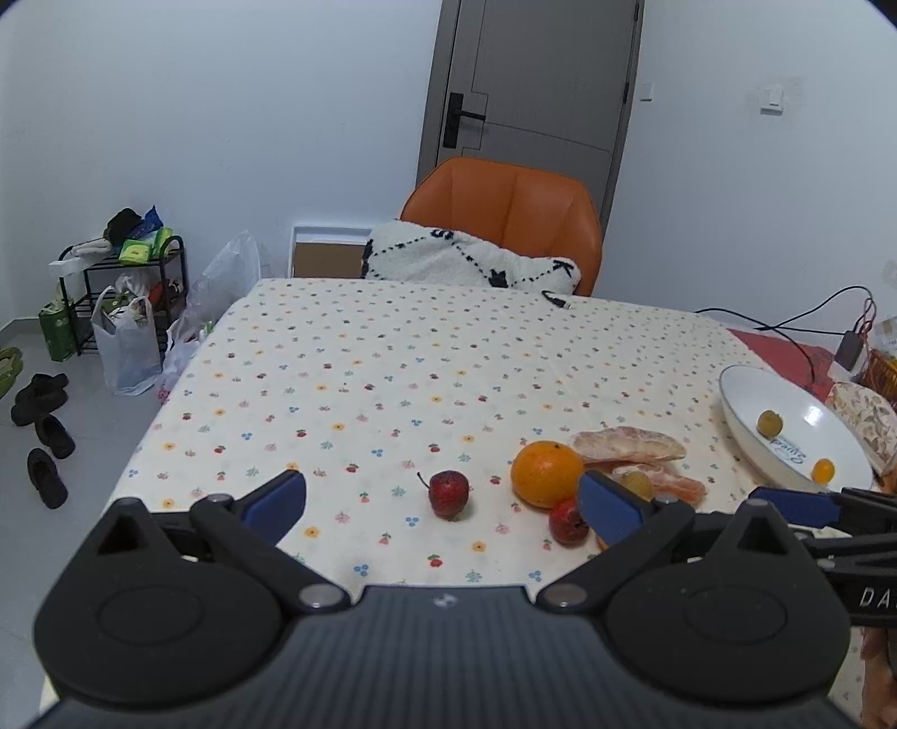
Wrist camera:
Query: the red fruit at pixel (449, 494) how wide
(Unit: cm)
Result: 2.4 cm
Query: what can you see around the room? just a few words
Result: table, fruit, plate, chair, door, shoe rack
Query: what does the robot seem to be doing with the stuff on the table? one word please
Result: sorting
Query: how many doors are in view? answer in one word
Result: one
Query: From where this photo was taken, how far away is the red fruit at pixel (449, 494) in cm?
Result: 22.0 cm
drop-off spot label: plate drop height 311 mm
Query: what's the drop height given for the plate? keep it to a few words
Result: 311 mm
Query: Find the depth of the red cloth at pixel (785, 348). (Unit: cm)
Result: 60.1 cm
